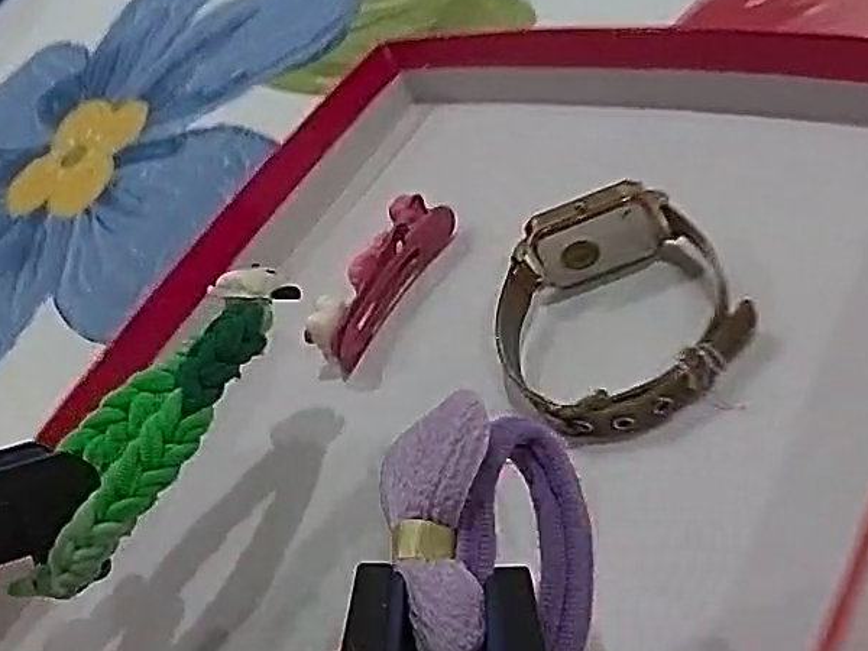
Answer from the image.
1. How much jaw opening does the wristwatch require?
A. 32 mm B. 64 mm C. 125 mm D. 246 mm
B. 64 mm
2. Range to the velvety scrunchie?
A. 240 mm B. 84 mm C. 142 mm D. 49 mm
C. 142 mm
